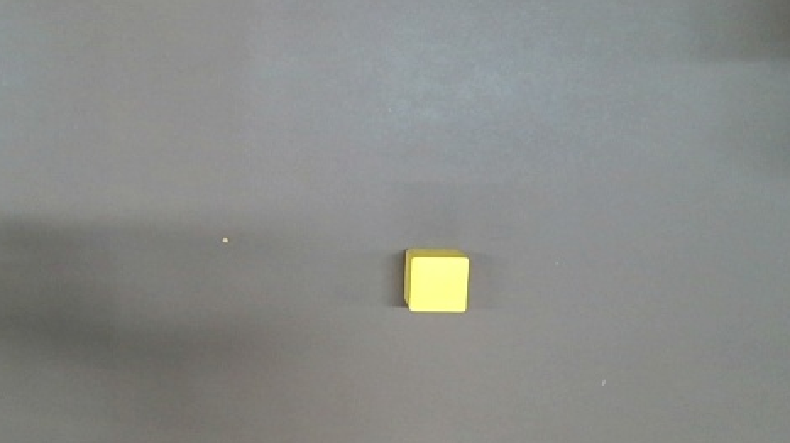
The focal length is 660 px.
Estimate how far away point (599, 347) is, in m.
0.625
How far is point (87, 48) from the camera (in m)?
0.589
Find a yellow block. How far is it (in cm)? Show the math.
Location: (437, 283)
Endpoints: (403, 281), (469, 281)
Apparent span = 469 - 403 = 66 px
Physical span: about 5.7 cm
Depth = focal length * physical span / apparent span = 660 * 5.7 / 66 = 57.0 cm
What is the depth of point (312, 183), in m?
0.606
